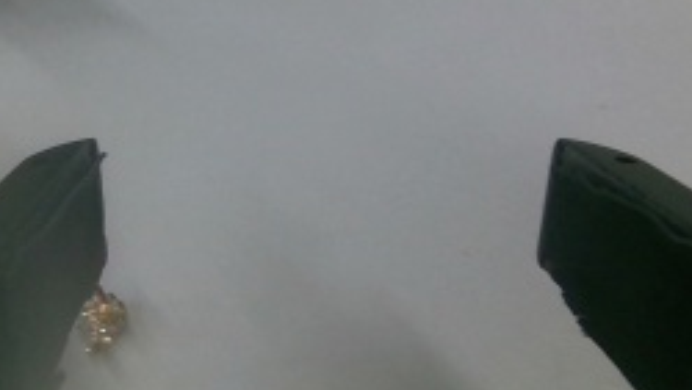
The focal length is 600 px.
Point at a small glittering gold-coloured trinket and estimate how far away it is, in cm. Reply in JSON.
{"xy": [101, 319], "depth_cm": 15.6}
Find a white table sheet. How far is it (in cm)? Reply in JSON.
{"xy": [399, 12], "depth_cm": 23.4}
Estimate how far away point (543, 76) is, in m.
0.20
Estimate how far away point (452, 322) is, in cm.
14.2
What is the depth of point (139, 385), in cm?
14.3
